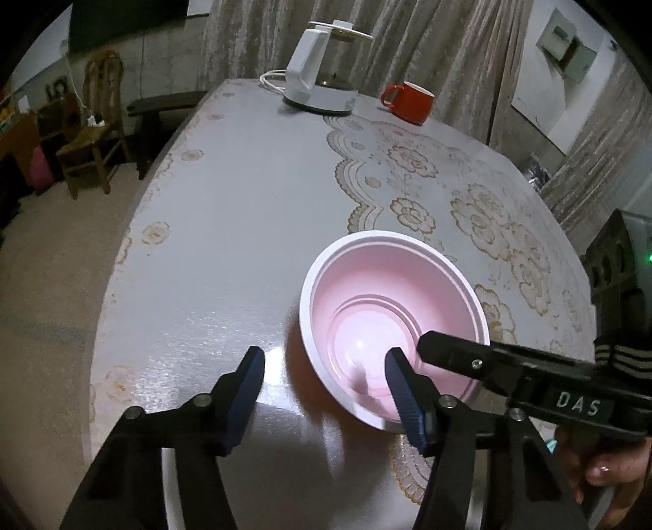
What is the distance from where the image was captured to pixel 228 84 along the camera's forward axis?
0.385 m

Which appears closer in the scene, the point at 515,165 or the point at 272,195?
the point at 272,195

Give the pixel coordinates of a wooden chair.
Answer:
[94, 135]

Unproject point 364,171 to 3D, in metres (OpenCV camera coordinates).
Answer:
(0.050, -0.138, 0.282)

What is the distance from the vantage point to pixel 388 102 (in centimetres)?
46.1

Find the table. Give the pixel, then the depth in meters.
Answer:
(245, 204), 0.208 meters

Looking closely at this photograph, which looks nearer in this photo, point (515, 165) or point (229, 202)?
point (229, 202)

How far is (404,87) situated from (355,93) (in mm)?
165

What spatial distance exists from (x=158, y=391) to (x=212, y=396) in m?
0.079

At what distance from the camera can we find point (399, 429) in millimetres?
94

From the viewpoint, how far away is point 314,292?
12.4 cm

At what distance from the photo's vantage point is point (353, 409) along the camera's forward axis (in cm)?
9.4

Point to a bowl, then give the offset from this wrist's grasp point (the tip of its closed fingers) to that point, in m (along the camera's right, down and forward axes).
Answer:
[367,310], offset (0.032, -0.016, 0.050)

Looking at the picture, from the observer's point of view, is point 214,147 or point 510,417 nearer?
point 510,417

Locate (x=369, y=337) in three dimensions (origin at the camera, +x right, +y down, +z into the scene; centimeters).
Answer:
(3.2, 3.7, 17.1)

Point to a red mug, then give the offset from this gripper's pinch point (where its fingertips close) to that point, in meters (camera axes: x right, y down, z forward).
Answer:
[410,102], offset (0.191, -0.437, 0.291)

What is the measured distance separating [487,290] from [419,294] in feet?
0.416

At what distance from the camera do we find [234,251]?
181 mm

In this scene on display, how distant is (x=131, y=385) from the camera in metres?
0.113

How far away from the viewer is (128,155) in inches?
49.90

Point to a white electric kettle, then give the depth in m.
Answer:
(314, 82), 0.303 m

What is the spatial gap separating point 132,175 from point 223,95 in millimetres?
1531
